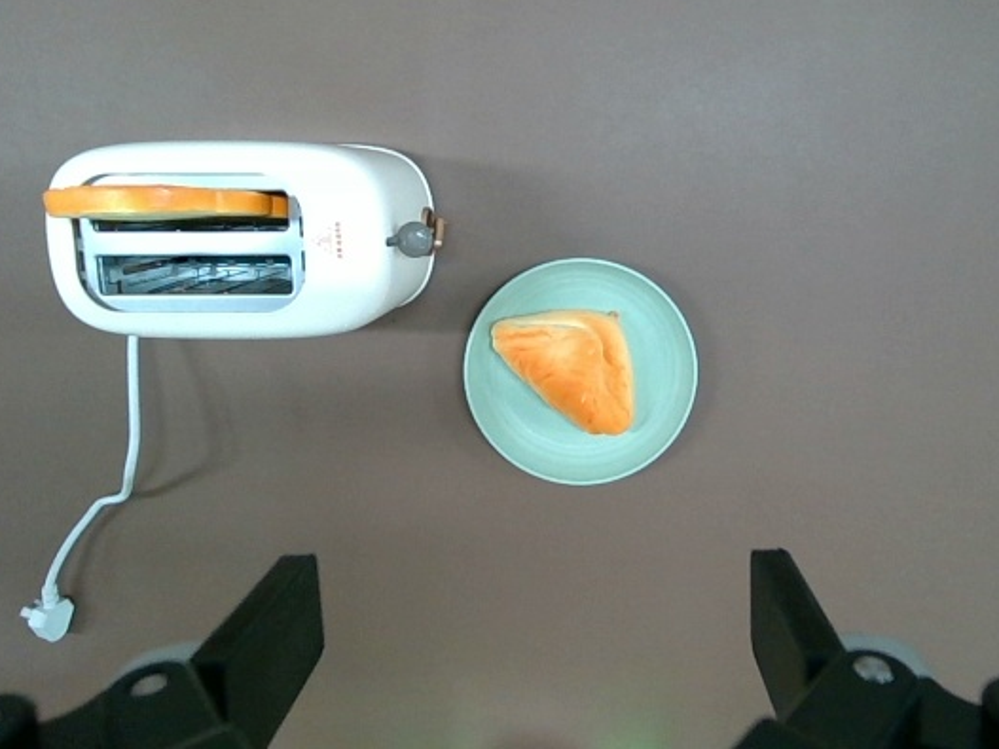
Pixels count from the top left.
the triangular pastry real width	10.1 centimeters
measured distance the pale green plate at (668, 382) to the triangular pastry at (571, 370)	9.4 centimeters
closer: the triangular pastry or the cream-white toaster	the cream-white toaster
